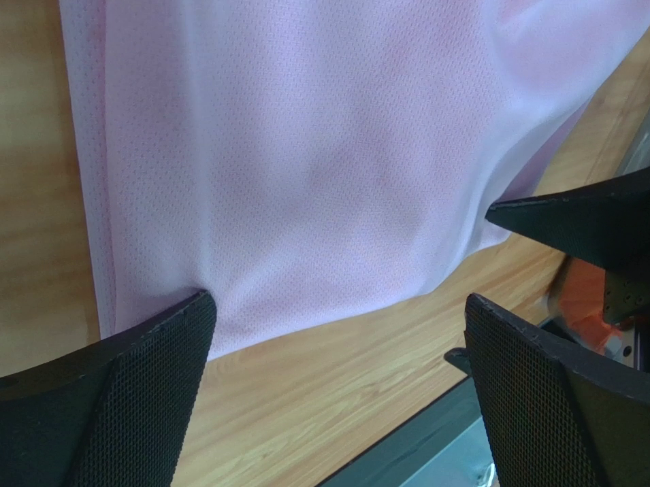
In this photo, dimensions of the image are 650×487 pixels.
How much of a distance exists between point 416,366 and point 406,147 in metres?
0.20

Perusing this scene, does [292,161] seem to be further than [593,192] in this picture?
No

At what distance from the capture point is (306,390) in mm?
232

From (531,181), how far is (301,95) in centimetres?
19.2

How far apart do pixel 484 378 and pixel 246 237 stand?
0.09m

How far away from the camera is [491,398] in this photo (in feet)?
0.39

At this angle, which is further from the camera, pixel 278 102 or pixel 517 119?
pixel 517 119

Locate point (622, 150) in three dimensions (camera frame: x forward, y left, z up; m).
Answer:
(0.373, -0.258, 0.081)

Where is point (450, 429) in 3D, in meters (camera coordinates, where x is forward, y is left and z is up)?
(0.458, -0.133, -0.196)

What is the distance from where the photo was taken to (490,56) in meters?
0.17

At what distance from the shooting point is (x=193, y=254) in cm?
13.4

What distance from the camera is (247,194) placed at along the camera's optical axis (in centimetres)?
13.8

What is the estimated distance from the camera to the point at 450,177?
20.1cm

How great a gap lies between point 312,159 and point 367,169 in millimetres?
28

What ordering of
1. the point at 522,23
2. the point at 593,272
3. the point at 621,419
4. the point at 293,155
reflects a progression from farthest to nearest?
the point at 593,272, the point at 522,23, the point at 293,155, the point at 621,419

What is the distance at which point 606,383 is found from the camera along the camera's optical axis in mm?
74

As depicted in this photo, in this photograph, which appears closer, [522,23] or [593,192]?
[522,23]

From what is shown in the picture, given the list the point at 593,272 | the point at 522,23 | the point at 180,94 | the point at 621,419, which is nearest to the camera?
the point at 621,419

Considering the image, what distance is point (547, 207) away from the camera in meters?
0.23

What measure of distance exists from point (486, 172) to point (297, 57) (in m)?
0.14

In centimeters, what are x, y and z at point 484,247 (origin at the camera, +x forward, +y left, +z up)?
(27.8, -10.2, -0.3)

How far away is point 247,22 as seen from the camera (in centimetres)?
11.0

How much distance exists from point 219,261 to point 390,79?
0.08 meters
